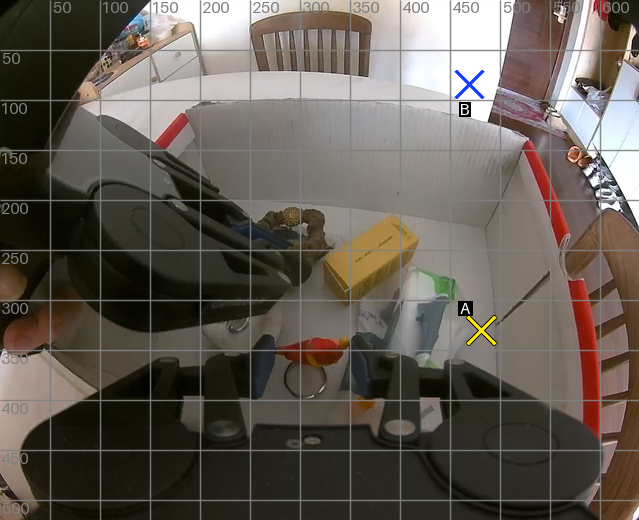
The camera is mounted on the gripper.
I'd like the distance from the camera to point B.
88.3 cm
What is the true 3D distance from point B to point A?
115.4 cm
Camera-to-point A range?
20.1 cm
